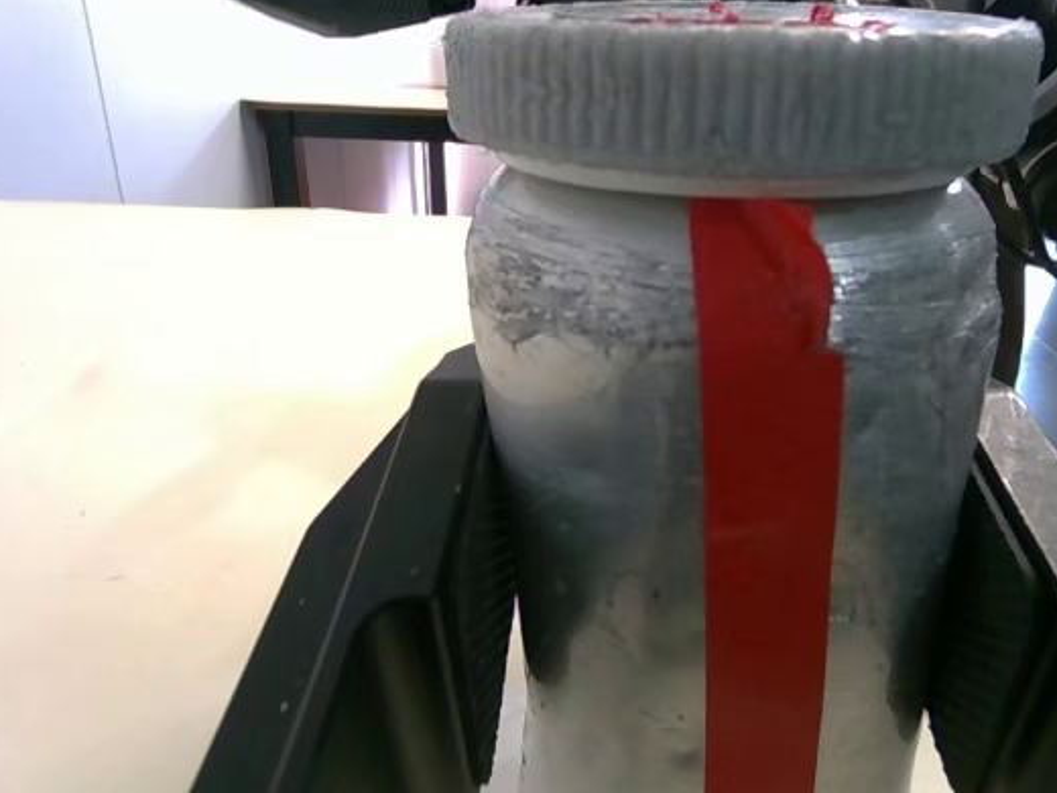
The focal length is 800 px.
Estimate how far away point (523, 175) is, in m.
0.065
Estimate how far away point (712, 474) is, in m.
0.061
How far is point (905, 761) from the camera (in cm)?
7.6
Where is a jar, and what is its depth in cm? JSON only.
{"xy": [716, 163], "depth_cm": 5.6}
